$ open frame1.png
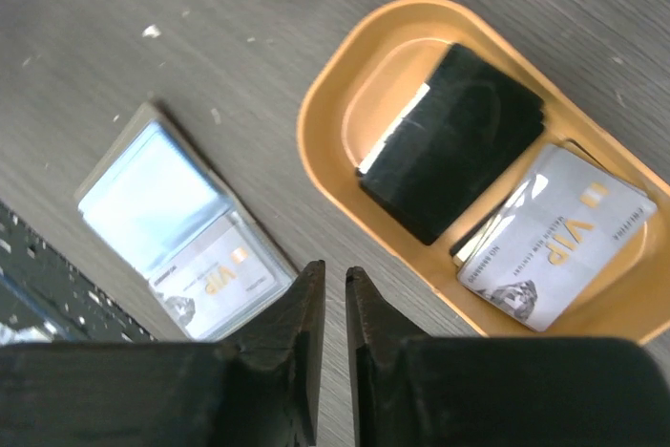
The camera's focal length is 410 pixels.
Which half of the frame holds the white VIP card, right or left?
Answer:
Right.
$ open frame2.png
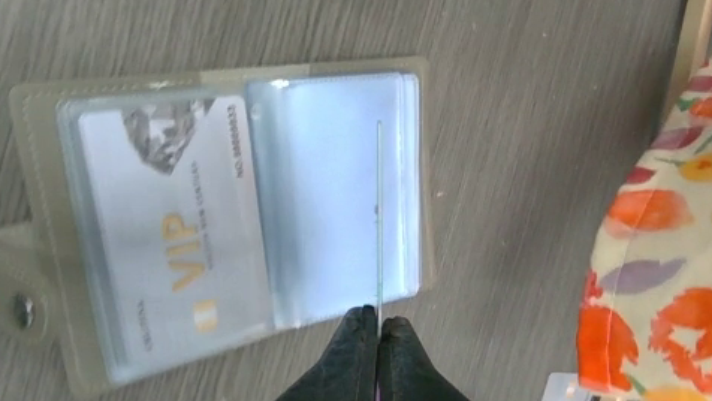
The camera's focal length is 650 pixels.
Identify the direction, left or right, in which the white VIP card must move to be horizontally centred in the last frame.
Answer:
Right.
